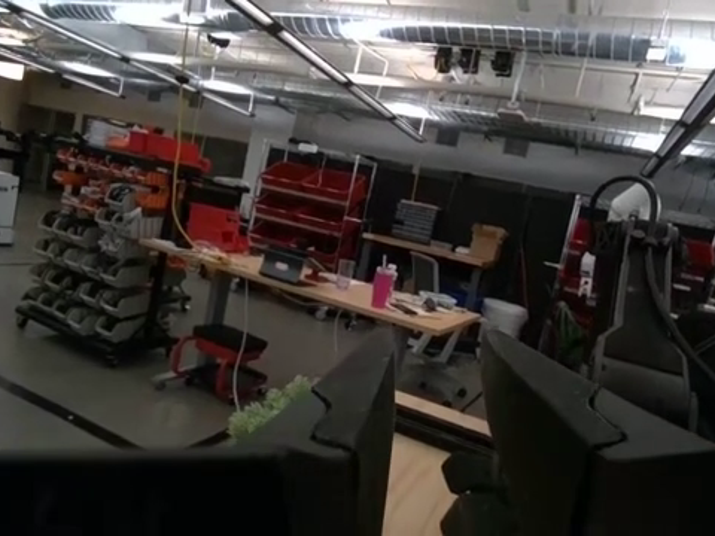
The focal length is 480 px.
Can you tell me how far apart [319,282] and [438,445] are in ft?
5.970

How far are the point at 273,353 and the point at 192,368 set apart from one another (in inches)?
25.10

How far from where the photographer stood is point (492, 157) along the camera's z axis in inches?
182.71

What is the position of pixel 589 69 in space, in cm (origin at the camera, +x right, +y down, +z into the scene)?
(180.2, -154.8, 361.2)

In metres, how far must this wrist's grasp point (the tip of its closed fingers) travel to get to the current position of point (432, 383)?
3.515

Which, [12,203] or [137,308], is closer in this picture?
[137,308]

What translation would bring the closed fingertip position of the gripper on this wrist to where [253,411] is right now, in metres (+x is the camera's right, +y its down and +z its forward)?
(-0.124, 0.127, 0.394)

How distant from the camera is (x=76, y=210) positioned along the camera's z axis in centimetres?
324.2

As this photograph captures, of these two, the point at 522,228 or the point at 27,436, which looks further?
the point at 522,228

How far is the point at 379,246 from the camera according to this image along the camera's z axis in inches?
184.21

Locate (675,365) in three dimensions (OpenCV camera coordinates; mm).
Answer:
(227, 70, 324)

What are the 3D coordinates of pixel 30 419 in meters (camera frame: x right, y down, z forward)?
(-1.472, 0.684, 2.275)

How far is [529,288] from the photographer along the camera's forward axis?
4.215m

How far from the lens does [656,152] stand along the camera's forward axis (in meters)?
3.729

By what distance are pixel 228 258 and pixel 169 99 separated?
3.441 meters

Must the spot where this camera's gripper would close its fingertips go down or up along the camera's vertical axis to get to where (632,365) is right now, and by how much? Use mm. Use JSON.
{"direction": "down", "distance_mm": 49}

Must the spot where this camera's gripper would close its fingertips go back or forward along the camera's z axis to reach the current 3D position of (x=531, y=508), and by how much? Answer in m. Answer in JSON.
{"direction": "back", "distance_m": 0.032}

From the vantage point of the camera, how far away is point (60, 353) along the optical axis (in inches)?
120.16

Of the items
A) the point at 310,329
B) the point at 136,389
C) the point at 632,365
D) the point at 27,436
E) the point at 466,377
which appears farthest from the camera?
the point at 310,329

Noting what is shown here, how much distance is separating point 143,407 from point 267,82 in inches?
143.99

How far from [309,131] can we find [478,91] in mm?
1984

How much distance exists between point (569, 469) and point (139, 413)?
109.93 inches

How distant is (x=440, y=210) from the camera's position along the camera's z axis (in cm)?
465.9

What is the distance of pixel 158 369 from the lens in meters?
3.121

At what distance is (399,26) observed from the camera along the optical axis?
3.449 m

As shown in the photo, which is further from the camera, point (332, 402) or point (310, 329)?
point (310, 329)

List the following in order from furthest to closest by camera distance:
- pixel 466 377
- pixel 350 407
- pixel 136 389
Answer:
pixel 466 377
pixel 136 389
pixel 350 407
